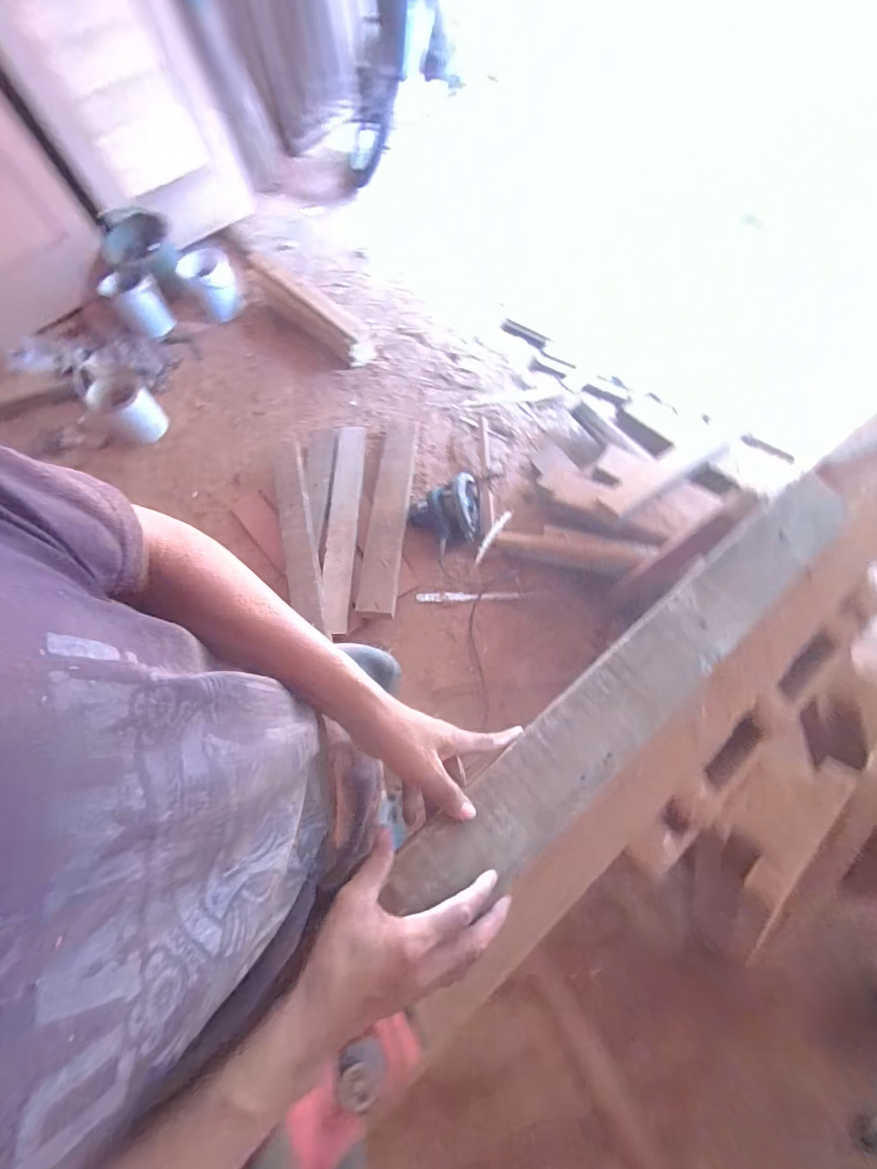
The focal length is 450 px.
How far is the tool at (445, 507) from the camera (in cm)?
140.7
